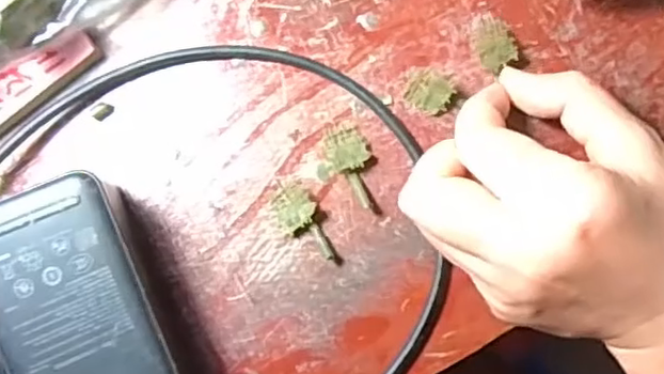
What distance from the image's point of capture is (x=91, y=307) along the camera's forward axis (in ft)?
0.77

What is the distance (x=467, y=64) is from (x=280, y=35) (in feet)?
0.27

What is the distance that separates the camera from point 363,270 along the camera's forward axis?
29.3 cm

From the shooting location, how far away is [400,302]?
0.959ft

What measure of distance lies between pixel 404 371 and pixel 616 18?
177 mm

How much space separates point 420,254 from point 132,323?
0.12m

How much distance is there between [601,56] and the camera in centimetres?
29.7

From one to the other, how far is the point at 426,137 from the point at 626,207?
8.9 cm

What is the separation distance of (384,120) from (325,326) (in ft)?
0.30

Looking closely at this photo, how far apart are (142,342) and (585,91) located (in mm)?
191

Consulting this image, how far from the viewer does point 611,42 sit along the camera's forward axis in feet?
0.98

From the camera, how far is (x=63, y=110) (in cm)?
28.4

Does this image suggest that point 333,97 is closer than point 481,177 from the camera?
No

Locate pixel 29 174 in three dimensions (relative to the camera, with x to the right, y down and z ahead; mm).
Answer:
(-129, -5, 285)

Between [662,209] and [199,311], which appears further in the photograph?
[199,311]

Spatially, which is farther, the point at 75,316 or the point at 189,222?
the point at 189,222

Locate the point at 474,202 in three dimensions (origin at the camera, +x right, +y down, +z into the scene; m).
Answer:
(0.052, 0.006, 0.251)

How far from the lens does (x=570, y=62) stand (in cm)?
29.6

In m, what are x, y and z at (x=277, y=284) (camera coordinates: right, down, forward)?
(-0.024, 0.042, 0.291)

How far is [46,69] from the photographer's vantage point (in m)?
0.28

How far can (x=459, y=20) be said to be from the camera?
295 millimetres
